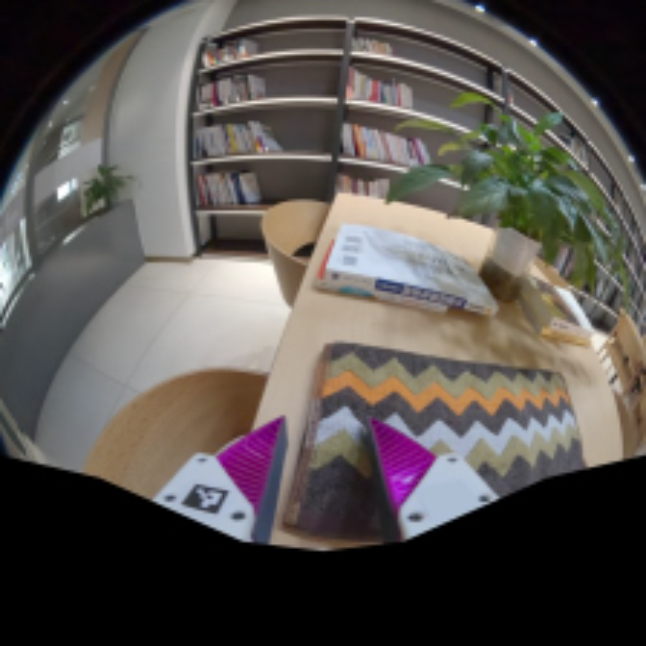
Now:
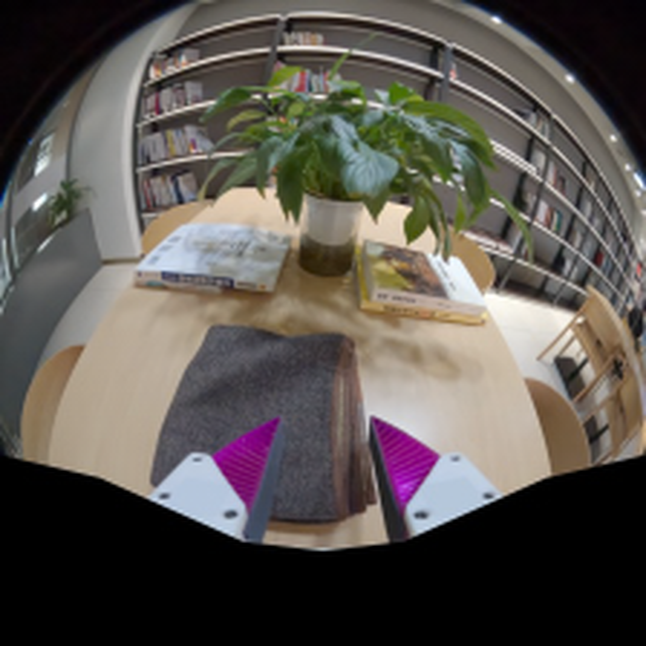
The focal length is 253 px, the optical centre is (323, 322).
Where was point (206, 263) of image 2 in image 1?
[426, 277]
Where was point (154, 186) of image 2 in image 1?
[210, 182]
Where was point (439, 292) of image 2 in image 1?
[574, 320]
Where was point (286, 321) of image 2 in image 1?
[511, 344]
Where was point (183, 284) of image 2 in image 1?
[403, 297]
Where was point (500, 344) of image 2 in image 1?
[597, 361]
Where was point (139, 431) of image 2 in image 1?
hidden
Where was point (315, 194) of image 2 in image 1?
[520, 230]
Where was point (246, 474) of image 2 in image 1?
on the gripper
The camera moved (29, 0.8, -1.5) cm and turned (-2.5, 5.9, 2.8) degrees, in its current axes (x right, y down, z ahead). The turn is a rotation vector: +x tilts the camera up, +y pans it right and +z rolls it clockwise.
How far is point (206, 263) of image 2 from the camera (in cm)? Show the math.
Same point in image 1: (426, 277)
Lens distortion: too large to triangulate
Depth by eye ≈ 35.6 cm
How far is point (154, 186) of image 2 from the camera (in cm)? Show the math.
Same point in image 1: (210, 182)
Lens distortion: too large to triangulate
Depth by eye ≈ 144.2 cm
